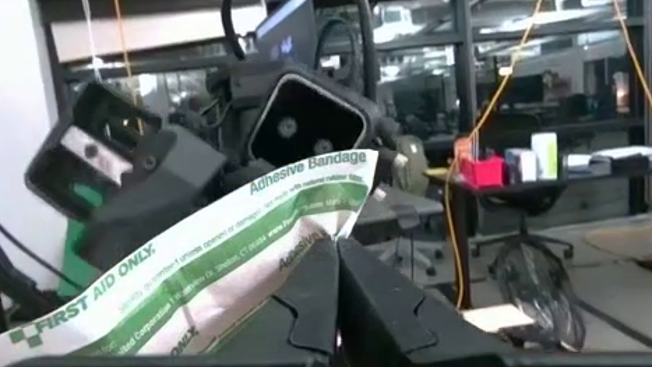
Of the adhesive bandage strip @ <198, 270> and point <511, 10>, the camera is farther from point <511, 10>.
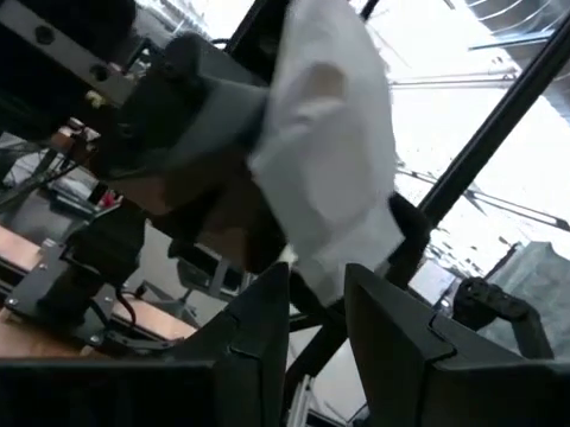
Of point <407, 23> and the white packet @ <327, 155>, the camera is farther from point <407, 23>.
